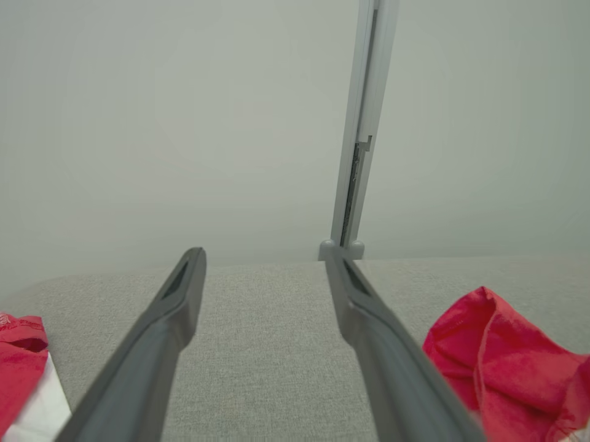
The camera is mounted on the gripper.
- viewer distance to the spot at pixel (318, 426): 9 inches
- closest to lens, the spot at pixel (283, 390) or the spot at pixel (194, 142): the spot at pixel (283, 390)
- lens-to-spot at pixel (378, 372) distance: 3 inches
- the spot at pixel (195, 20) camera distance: 22 inches
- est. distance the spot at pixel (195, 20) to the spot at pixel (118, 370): 26 inches
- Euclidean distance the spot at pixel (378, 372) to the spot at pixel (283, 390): 8 inches
